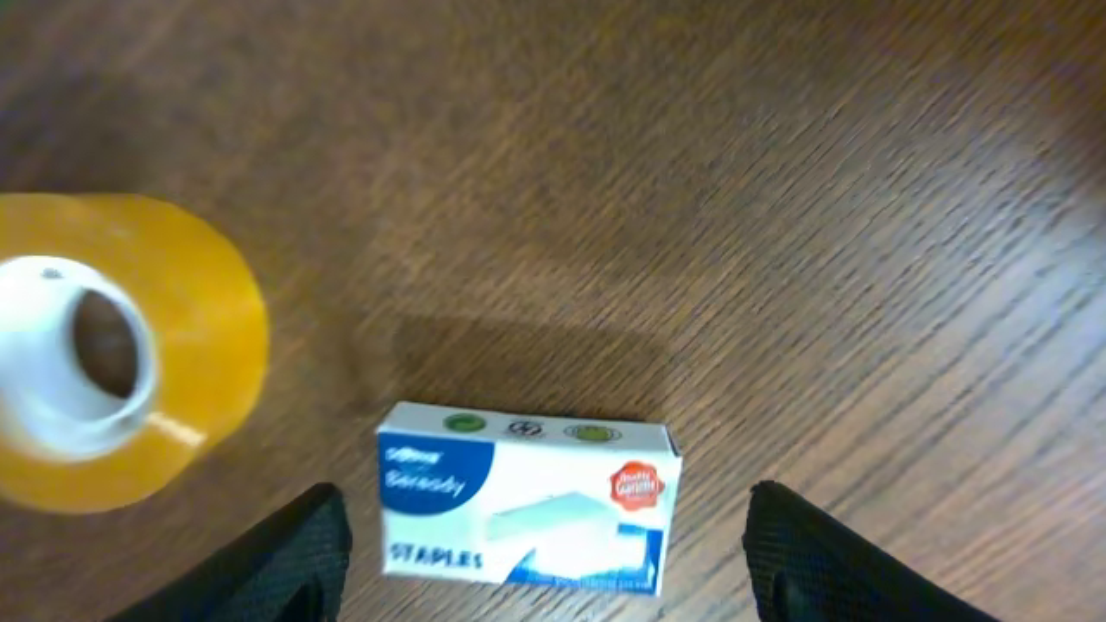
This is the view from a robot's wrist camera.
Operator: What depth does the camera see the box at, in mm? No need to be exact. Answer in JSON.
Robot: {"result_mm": 96}
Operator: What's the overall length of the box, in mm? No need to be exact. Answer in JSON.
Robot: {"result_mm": 51}
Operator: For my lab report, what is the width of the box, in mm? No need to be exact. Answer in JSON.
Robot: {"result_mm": 30}
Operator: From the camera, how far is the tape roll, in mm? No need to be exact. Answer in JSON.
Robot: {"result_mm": 97}
